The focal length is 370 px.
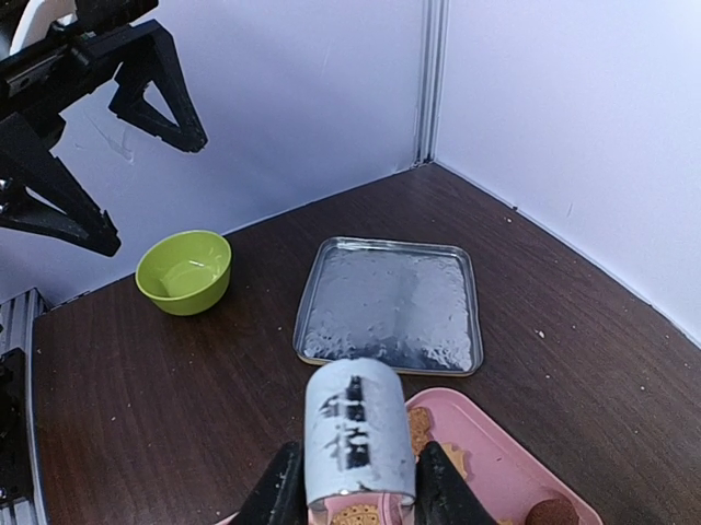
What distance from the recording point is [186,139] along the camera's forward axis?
0.207 meters

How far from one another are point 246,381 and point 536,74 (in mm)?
542

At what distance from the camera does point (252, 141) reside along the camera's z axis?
0.506m

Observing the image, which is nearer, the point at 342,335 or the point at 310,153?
the point at 342,335

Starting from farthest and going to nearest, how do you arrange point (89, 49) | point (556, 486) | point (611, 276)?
point (611, 276), point (556, 486), point (89, 49)

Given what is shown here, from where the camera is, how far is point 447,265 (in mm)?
445

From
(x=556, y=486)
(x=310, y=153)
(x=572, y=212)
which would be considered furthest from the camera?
(x=310, y=153)

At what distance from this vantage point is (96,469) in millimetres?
242

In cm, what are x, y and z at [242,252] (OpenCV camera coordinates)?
(-14.7, -1.0, 46.8)

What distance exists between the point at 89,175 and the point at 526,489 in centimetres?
58.6

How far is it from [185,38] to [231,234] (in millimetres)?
272

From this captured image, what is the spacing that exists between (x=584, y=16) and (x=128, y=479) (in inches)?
28.10

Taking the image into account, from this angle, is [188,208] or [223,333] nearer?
[223,333]

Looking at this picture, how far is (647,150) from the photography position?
0.354 metres

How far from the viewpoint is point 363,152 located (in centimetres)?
63.2

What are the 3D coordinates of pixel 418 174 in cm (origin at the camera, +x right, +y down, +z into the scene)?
(10.9, -14.8, 62.6)

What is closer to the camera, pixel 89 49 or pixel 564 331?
pixel 89 49

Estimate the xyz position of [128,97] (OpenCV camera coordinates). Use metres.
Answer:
(-0.145, -0.104, 0.192)

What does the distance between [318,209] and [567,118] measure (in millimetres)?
388

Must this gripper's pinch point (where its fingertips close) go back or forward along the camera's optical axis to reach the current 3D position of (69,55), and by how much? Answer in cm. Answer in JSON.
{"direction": "forward", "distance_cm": 3.1}

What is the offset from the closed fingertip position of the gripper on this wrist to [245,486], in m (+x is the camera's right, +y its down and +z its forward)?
(-0.090, 0.128, 0.160)

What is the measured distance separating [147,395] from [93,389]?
0.228ft

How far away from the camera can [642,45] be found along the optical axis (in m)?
0.301

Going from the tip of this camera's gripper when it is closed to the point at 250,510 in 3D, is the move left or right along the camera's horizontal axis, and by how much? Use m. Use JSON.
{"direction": "left", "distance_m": 0.022}

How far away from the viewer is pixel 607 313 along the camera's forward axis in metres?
0.386

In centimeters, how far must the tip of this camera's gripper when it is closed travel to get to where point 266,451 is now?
22.6

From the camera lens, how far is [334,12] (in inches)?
17.89
